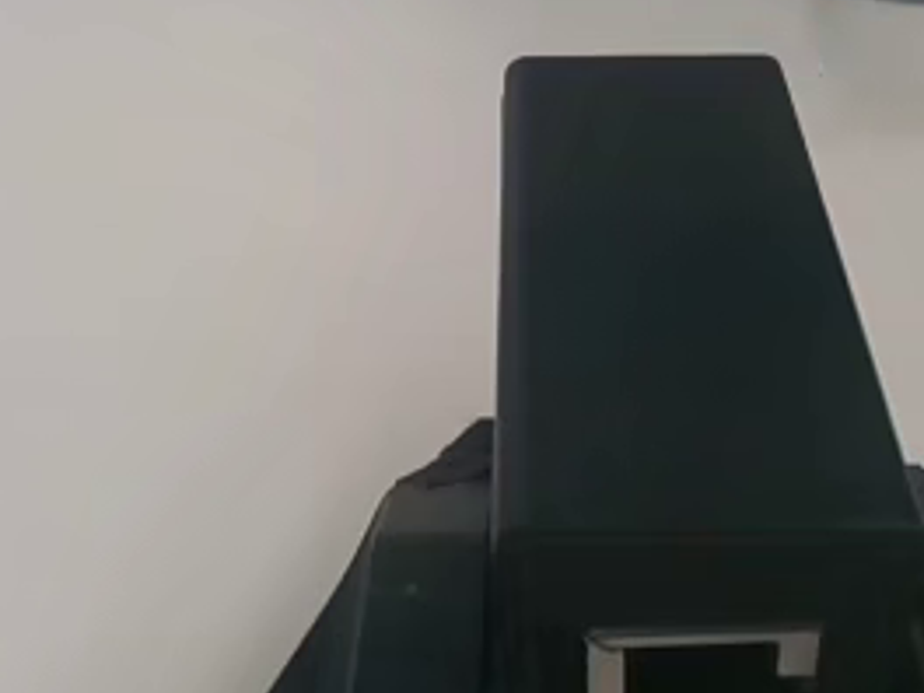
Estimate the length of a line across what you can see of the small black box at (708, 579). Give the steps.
Physical size ≈ 2.0 cm
Edge pixels: (495, 579), (908, 579)
Apparent size = 908 - 495 = 413 px
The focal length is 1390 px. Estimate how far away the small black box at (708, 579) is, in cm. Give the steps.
Depth = focal length × physical size / apparent size = 1390 × 2.0 / 413 = 6.7 cm
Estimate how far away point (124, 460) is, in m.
0.198
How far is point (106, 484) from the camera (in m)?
0.194
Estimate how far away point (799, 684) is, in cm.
7.0
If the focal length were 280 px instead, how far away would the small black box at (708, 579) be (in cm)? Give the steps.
Depth = focal length × physical size / apparent size = 280 × 2.0 / 413 = 1.4 cm
